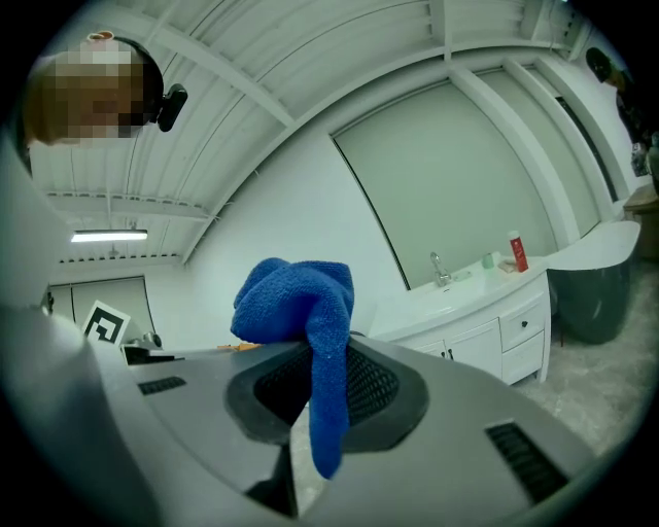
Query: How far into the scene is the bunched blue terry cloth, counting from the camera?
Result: Estimated at 0.09 m.
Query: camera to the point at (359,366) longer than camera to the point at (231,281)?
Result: No
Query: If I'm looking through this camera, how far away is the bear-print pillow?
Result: This image doesn't seem to have a bear-print pillow in it.
